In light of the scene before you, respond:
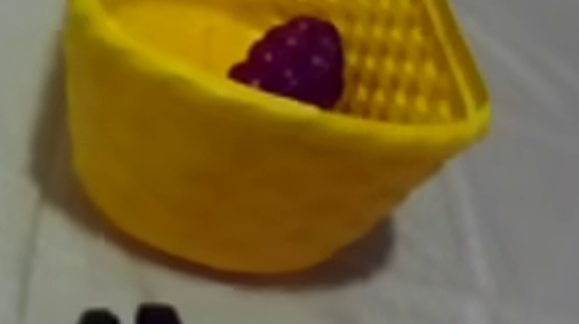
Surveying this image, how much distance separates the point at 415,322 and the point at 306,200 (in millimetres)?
107

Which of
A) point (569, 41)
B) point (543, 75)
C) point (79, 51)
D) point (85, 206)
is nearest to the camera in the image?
point (79, 51)

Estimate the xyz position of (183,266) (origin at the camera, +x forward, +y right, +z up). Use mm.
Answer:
(342, -46, -46)

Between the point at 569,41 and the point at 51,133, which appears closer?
the point at 51,133

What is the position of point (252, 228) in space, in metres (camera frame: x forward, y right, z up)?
(0.315, -0.015, -0.027)

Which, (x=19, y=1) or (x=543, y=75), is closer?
(x=19, y=1)

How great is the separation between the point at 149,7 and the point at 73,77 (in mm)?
167

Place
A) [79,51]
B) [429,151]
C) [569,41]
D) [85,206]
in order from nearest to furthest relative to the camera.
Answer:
1. [79,51]
2. [429,151]
3. [85,206]
4. [569,41]

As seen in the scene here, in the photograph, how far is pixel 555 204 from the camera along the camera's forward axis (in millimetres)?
492

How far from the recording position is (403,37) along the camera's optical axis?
0.394 meters

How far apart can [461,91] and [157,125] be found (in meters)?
0.138

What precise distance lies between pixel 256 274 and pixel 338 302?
0.136 feet

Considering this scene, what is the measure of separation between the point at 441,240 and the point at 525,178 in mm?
111

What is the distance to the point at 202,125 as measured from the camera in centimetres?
27.0

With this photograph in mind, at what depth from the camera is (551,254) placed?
453mm

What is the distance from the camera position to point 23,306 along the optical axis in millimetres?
294

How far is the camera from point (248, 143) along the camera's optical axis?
0.275 meters

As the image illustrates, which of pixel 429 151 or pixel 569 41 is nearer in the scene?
pixel 429 151

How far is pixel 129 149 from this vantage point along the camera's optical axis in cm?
28.9

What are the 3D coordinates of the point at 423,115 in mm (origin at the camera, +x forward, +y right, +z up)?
(358, 62, 21)

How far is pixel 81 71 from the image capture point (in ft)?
0.914

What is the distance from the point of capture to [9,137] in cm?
35.2

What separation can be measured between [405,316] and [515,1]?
0.420 meters
